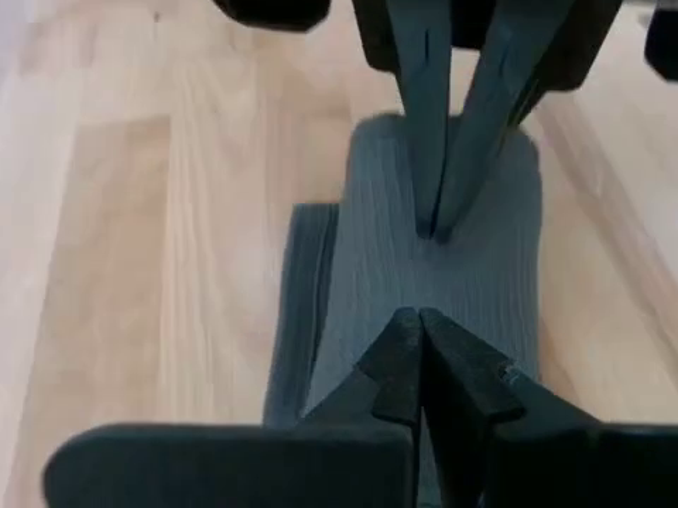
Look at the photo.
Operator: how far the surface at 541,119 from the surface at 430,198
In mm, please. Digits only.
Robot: 145
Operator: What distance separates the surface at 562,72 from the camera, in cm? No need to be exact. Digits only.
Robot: 14
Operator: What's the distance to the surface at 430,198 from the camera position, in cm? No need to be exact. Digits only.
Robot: 12
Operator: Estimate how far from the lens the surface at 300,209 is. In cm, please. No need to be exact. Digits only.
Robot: 21
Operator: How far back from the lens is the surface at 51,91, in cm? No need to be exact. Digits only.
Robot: 26
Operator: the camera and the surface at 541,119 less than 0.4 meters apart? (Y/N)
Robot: Y
